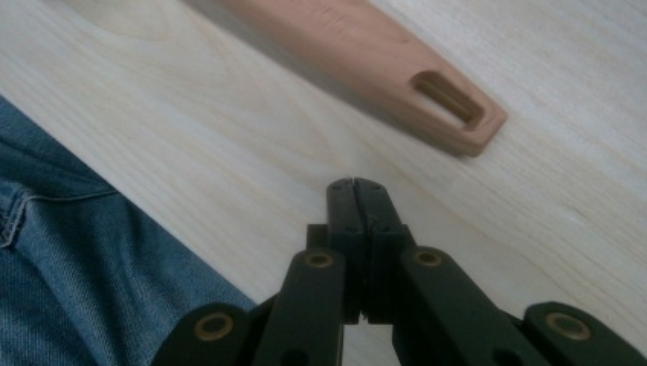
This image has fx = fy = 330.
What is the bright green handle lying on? It's tan, not green; a pale wood-grain surface
Please report the distance between the lens and the handle located at (382, 61). Use centimetres. Maybe 11 cm.
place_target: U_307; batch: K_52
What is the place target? U_307
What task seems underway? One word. Reaching
Need the farther of point (365, 214) and point (237, 192) from the camera. I'd go with point (237, 192).
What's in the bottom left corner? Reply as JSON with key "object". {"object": "blue jeans"}
